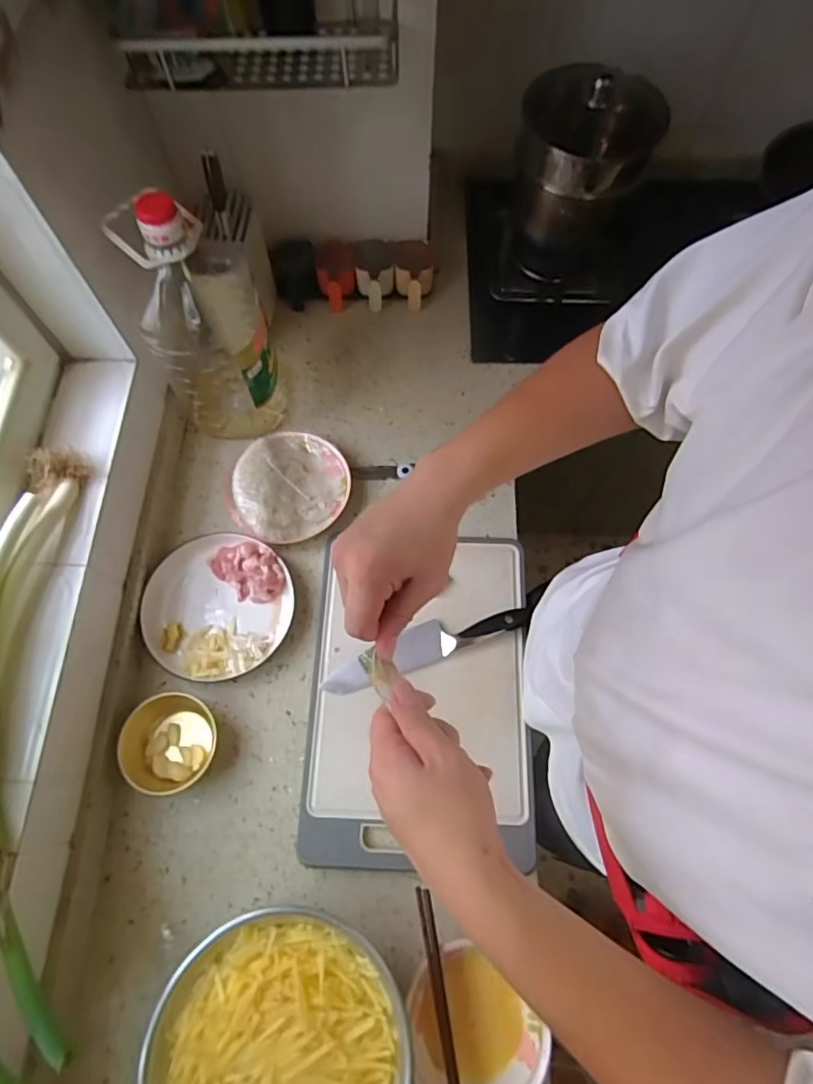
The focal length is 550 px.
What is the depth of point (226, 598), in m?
0.737
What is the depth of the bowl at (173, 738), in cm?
69.4
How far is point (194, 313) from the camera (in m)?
0.671
